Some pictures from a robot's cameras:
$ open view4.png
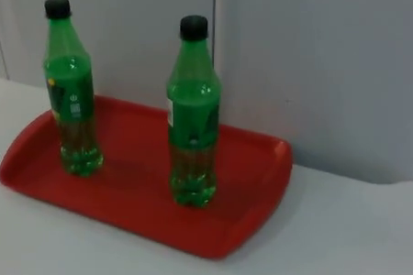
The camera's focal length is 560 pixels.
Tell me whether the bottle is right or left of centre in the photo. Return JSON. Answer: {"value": "left"}
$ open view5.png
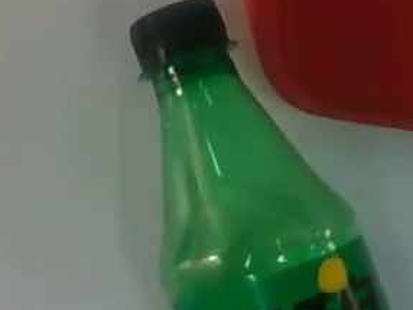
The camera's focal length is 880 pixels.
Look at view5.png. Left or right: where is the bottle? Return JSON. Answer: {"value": "right"}
